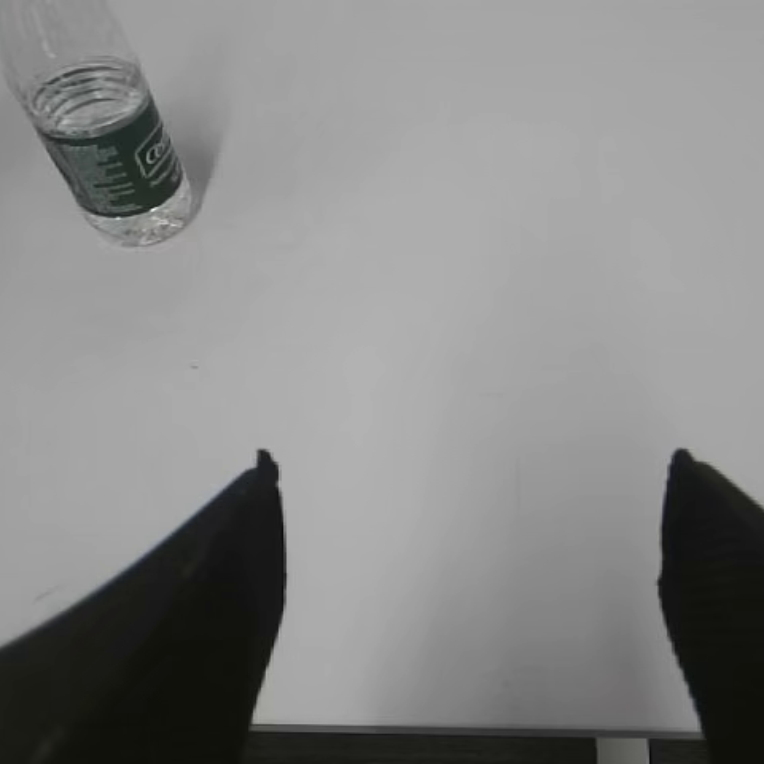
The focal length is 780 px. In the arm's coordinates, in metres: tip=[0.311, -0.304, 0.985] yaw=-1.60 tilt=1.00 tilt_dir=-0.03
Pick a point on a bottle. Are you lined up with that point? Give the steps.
Bottle: pixel (109, 134)
Where the gripper would land if lowered straight down: (461, 722)
Offset right in the picture ≈ -0.172 m
Offset up in the picture ≈ 0.256 m
Picture right, in the arm's axes = (cos(yaw), sin(yaw)) = (cos(-1.60), sin(-1.60)) = (-0.029, -1.000)
Picture up, in the arm's axes = (-sin(yaw), cos(yaw)) = (1.000, -0.029)
Move = offset right * picture right + offset up * picture up = -0.172 * (-0.029, -1.000) + 0.256 * (1.000, -0.029) = (0.261, 0.165) m
New position = tip + move = (0.311, -0.304) + (0.261, 0.165) = (0.572, -0.139) m
Distance to move = sqrt(0.261^2 + 0.165^2) = 0.309 m
Lined up (within 0.02 m)? 0.309 >= 0.02, so no
